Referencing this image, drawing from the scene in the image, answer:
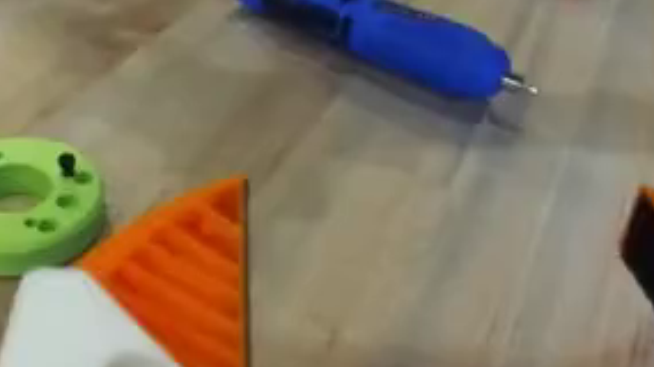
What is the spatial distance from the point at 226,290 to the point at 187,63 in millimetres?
411

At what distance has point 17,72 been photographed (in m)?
0.516

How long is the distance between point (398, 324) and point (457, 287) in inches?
1.67

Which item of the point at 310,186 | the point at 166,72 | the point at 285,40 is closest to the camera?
the point at 310,186

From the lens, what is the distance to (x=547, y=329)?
40.4cm

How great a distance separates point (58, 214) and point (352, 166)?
0.571 ft

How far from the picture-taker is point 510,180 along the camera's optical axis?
1.628 feet

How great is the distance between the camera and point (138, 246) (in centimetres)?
16.3

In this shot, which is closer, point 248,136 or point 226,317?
point 226,317

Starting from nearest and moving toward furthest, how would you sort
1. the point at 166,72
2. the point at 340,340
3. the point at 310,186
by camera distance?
the point at 340,340
the point at 310,186
the point at 166,72

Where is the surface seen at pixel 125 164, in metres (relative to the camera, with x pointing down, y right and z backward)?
(-0.011, -0.113, -0.457)

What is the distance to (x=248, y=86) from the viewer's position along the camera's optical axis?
538 millimetres

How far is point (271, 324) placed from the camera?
380 mm

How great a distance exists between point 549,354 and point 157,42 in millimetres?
330

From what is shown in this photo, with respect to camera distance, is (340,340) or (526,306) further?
(526,306)

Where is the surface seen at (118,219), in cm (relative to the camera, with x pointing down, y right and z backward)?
(1.8, -10.7, -42.0)

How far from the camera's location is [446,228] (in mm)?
453

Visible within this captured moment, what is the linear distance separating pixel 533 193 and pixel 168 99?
224mm

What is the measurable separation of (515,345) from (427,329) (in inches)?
1.56

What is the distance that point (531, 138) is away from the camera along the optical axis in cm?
53.3

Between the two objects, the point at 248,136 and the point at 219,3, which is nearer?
the point at 248,136

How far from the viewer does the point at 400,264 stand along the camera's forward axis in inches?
16.73

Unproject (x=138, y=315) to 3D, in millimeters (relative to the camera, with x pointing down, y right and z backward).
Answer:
(24, -34, -148)
